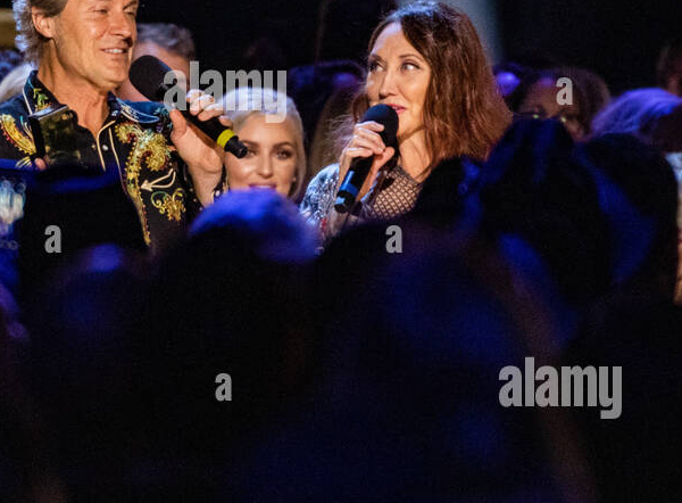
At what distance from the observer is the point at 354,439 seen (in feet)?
5.58

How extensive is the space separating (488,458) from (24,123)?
4.85ft

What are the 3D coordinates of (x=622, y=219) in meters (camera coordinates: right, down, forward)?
(0.36, -0.04, 2.28)

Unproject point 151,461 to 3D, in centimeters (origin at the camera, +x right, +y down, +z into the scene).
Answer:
(-20, 22, 179)

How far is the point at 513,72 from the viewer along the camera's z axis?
164 inches

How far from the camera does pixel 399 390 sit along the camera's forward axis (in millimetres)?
1675

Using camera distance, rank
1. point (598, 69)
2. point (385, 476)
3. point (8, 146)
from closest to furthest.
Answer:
point (385, 476) → point (8, 146) → point (598, 69)

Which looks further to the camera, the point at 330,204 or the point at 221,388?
the point at 330,204

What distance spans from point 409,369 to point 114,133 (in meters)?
1.39

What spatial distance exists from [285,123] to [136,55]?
1.43ft

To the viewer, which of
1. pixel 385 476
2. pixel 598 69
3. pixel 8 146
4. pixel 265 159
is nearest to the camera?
pixel 385 476

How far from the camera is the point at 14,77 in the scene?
11.0ft

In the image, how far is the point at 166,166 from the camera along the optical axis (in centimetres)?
294

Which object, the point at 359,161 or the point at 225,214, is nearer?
the point at 225,214

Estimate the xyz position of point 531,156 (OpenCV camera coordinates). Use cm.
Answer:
(25, -13, 231)

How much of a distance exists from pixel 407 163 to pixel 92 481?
4.43 feet

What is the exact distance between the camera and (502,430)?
168 centimetres

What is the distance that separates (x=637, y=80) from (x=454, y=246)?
4357 mm

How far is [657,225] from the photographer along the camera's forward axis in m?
2.32

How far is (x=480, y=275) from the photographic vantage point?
5.75ft

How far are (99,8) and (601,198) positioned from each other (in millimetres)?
1049

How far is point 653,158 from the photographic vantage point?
237 cm
